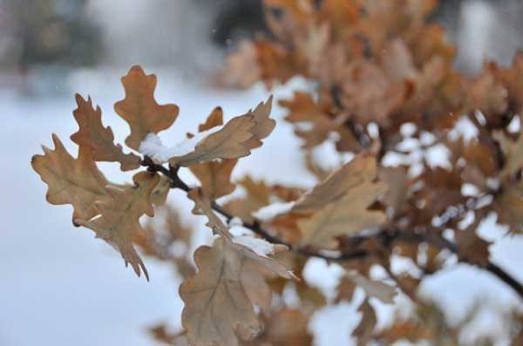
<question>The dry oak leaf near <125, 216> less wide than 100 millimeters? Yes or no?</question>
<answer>yes</answer>
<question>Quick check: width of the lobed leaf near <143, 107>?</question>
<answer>41 millimeters</answer>
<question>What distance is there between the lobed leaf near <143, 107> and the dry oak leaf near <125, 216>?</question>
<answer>79 millimeters</answer>
